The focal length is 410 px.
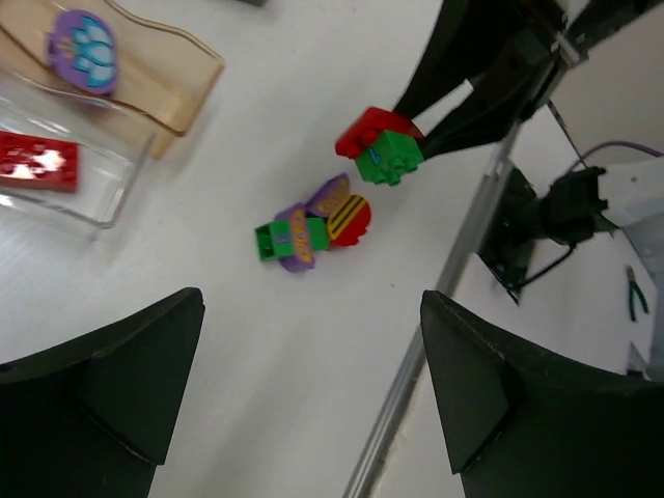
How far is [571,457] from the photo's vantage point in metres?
0.060

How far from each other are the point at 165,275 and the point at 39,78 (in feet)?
0.561

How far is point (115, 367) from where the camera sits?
0.091 m

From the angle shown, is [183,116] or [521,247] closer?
[183,116]

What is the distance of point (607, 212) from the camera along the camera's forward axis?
48.1cm

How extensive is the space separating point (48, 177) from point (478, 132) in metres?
0.295

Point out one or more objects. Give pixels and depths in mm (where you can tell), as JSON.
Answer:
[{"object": "clear bin", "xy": [114, 191]}, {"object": "red lego", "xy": [36, 161], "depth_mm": 272}, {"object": "metal rail", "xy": [458, 270], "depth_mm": 547}, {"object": "peach bin", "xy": [167, 84], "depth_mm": 352}]

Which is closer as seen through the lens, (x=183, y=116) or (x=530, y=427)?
(x=530, y=427)

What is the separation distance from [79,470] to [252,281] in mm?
295

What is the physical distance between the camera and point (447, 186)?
22.08 inches

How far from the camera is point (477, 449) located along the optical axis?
9.3 centimetres

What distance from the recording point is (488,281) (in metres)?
0.575

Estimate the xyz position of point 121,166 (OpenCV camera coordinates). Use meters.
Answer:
(-0.161, -0.069, 0.323)

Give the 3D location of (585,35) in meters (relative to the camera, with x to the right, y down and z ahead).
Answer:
(0.136, -0.113, 0.209)

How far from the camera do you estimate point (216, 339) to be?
346mm

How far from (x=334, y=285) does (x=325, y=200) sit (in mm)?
90

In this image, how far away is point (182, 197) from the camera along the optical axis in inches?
13.66

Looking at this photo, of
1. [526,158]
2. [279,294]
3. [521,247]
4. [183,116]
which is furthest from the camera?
[526,158]
